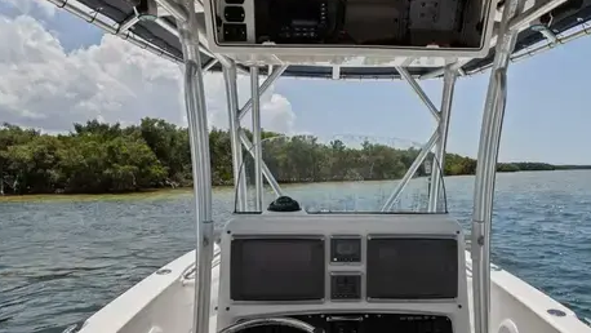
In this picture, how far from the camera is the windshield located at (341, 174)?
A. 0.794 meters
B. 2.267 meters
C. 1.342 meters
B
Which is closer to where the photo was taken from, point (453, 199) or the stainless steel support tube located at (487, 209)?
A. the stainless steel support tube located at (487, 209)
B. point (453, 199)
A
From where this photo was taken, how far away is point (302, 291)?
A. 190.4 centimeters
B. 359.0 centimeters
A
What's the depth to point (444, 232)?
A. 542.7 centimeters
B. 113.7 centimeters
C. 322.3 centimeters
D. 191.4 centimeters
D
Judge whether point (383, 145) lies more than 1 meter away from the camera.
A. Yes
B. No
A
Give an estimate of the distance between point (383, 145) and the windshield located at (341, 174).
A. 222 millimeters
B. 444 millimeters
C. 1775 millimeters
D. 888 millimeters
A
